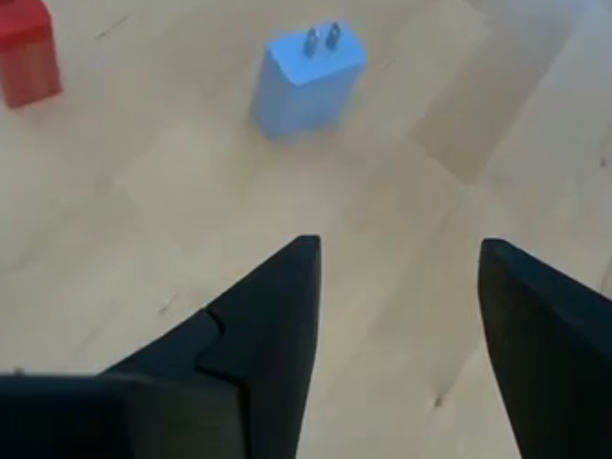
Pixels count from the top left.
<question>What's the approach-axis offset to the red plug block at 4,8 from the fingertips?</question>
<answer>15.3 centimeters</answer>
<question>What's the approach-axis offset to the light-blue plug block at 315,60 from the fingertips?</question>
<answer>18.4 centimeters</answer>
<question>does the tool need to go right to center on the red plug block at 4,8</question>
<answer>No</answer>
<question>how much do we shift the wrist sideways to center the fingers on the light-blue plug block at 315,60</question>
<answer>Left by 2.4 centimeters</answer>
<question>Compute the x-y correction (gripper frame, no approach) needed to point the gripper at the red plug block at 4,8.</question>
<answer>Left by 15.2 centimeters, up by 3.2 centimeters</answer>
